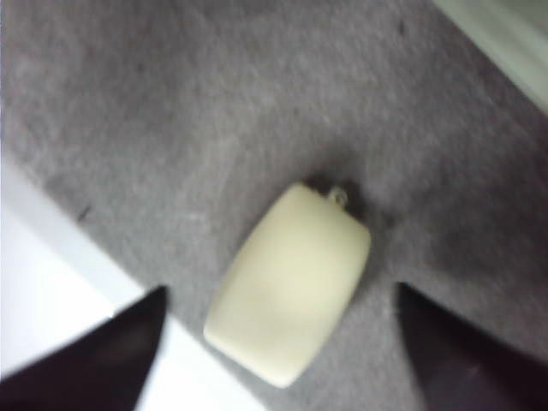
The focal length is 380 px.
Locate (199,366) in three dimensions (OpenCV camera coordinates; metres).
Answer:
(-0.035, 0.071, 0.169)

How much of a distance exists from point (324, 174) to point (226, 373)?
3.81 inches

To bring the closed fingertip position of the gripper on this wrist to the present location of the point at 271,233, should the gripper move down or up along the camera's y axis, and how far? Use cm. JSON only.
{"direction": "up", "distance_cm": 2.1}

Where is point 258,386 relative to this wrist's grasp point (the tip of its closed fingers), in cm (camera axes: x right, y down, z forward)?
(-1.1, 4.8, 4.1)

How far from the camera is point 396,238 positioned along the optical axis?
0.451 ft

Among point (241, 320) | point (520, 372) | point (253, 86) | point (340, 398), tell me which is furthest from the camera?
point (340, 398)

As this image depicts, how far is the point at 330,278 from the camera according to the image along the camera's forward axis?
0.109 metres

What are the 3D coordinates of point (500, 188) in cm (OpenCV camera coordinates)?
(7.1, -0.5, 12.6)

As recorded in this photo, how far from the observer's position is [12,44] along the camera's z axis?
152 mm

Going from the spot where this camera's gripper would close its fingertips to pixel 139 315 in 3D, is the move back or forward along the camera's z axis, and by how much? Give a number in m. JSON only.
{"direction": "back", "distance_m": 0.022}

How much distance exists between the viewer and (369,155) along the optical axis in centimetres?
13.3

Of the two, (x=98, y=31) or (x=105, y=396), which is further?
(x=98, y=31)

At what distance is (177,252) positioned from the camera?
15.8cm

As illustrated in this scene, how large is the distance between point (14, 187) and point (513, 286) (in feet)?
0.658

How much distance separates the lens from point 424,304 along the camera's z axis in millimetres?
106

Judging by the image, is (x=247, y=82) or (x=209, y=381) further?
(x=209, y=381)

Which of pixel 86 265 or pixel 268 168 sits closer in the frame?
pixel 268 168

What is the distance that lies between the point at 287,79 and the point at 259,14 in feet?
0.075

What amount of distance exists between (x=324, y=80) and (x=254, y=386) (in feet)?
0.416

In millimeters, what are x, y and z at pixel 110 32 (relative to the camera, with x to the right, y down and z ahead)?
(-62, -63, 142)

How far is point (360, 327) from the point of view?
0.148 metres

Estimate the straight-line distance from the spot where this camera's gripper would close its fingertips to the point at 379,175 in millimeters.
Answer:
53

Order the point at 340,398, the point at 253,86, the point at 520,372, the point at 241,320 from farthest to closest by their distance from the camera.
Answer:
the point at 340,398, the point at 253,86, the point at 241,320, the point at 520,372

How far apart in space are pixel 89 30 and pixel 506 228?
0.536 feet

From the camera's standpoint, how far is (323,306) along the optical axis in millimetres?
108

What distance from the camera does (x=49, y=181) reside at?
0.534 ft

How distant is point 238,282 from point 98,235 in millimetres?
84
